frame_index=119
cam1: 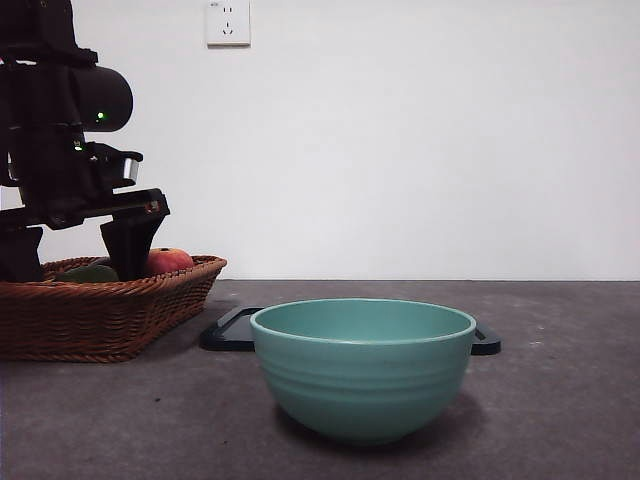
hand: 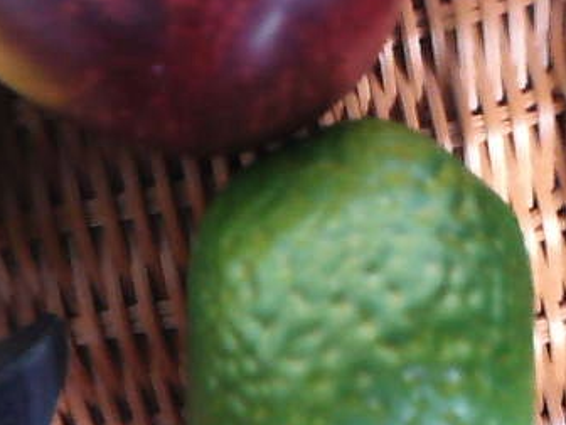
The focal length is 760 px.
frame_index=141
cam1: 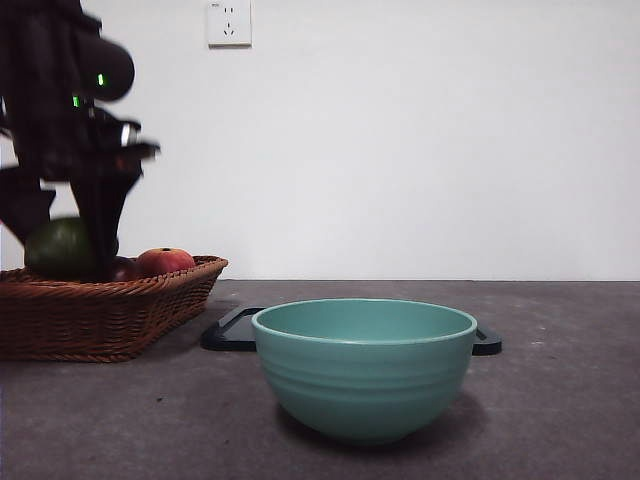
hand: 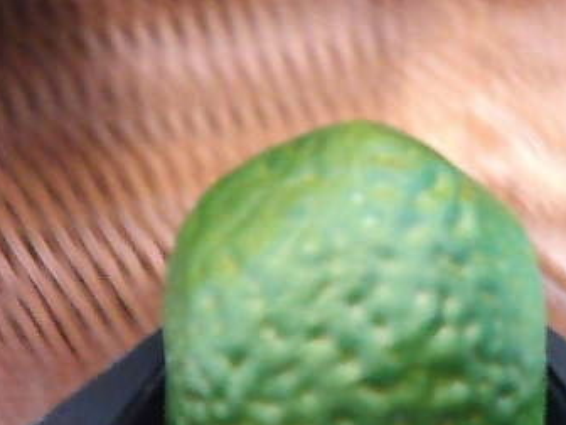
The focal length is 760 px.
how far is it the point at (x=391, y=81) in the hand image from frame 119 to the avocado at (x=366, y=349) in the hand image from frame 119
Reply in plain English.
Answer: I'd say 69 mm.
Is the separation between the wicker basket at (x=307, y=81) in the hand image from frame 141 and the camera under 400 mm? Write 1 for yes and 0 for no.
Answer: 1
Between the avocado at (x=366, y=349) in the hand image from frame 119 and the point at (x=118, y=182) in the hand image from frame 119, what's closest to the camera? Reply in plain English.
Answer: That's the avocado at (x=366, y=349) in the hand image from frame 119.
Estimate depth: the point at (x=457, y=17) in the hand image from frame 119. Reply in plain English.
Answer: Around 146 mm.
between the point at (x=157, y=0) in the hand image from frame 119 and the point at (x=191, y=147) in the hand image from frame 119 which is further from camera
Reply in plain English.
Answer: The farther one is the point at (x=191, y=147) in the hand image from frame 119.
